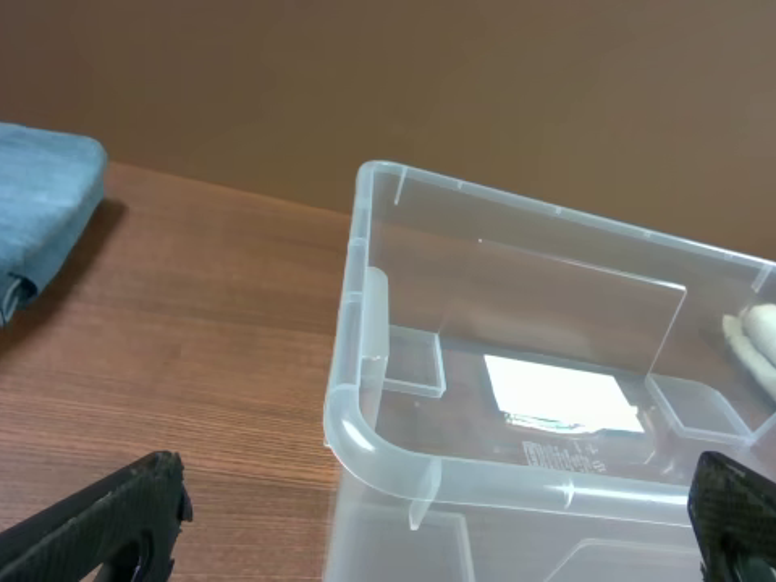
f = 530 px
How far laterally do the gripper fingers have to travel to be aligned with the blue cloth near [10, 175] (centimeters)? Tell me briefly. 31.8 centimetres left, more or less.
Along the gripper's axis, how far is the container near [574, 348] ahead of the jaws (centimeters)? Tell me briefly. Looks like 32.3 centimetres.
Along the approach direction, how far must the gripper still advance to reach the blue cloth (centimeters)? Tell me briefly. 30.8 centimetres along the approach axis.
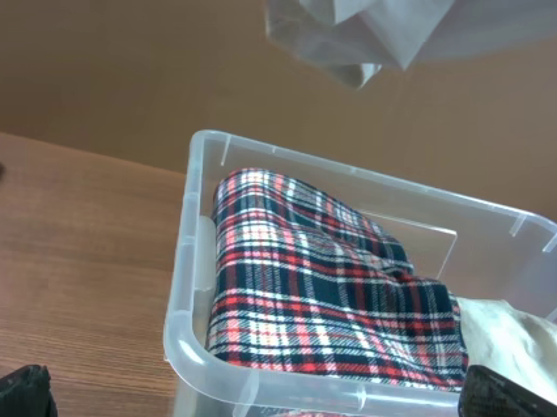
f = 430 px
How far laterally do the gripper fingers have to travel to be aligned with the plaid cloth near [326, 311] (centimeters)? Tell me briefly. 3.9 centimetres right, more or less.
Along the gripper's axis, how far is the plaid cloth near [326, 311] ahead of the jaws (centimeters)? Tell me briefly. Looks like 13.2 centimetres.
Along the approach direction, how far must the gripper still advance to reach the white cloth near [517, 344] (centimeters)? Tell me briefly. 20.3 centimetres along the approach axis.
